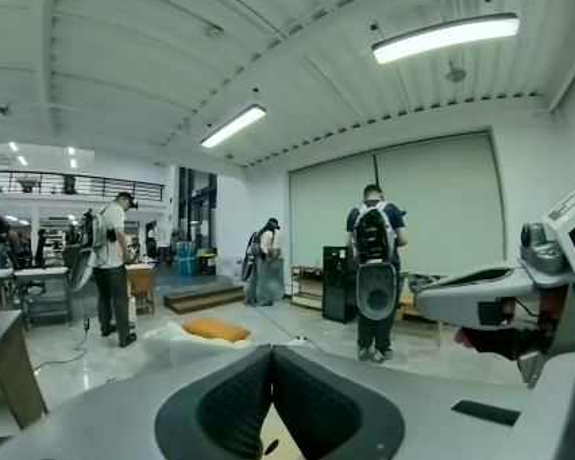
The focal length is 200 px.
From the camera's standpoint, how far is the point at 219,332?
152.7cm

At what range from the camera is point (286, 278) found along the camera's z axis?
408.6 centimetres

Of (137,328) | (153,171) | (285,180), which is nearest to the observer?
(137,328)

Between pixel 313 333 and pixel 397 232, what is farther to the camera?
pixel 313 333

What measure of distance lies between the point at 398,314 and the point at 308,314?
141.6 centimetres

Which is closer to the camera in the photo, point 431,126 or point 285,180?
point 431,126

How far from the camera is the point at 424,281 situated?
2662mm

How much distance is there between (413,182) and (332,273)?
1.856m

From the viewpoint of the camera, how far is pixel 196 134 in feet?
9.909

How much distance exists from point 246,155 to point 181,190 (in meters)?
2.521

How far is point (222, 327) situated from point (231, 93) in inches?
103.31

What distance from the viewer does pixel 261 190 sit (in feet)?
14.684

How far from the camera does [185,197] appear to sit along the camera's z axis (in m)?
5.322

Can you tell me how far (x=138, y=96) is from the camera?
190.6 cm

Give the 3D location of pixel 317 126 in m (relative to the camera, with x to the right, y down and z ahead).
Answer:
(0.500, -1.668, 3.127)

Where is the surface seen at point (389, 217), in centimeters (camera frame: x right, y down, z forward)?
(90.2, -11.6, 173.7)

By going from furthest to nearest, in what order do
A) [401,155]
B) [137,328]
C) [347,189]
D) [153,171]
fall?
[153,171] > [347,189] > [401,155] > [137,328]

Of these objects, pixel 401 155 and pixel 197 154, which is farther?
pixel 197 154

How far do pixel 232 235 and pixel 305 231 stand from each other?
2021 millimetres

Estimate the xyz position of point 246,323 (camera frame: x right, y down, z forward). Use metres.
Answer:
(-0.564, 1.301, 2.631)

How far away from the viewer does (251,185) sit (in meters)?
4.650

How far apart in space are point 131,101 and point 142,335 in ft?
9.615

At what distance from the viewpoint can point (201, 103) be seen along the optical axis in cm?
232.1
